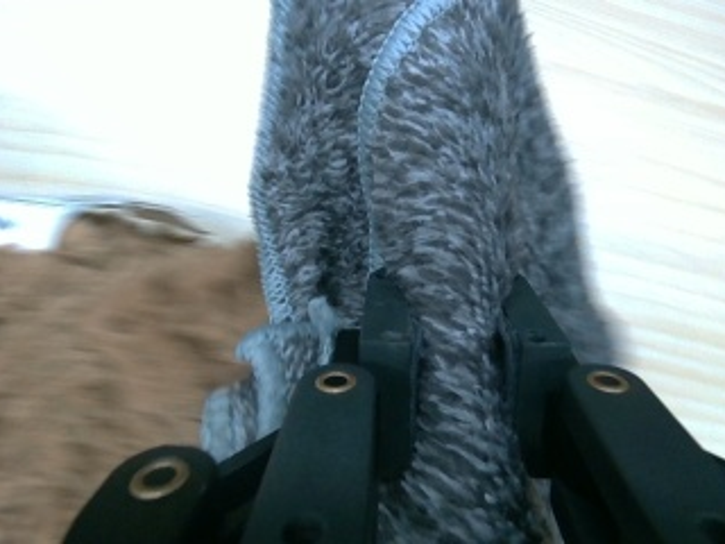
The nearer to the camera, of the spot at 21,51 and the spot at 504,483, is the spot at 504,483.
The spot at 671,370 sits 21.1 cm from the camera.
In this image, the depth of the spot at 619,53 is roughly 25.7 cm.
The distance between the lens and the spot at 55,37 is 25.6 cm.
